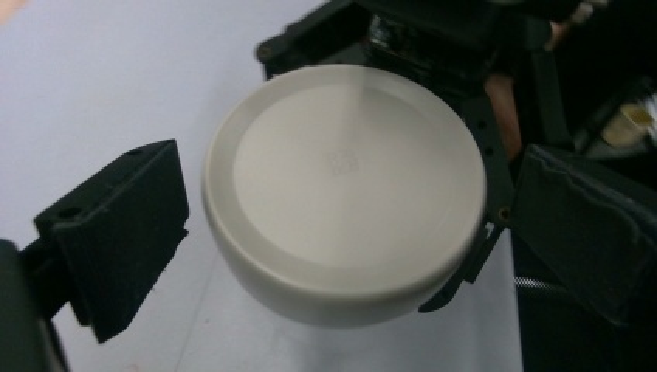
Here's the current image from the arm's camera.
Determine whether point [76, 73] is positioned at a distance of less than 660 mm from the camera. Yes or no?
Yes.
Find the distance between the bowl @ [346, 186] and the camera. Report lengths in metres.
0.085 m.
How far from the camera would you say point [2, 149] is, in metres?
0.269 m.
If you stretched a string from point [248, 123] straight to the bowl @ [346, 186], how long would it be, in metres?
0.033 m.
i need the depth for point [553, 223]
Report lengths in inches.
2.8 in.
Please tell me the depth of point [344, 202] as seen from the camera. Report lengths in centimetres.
8.3 cm.
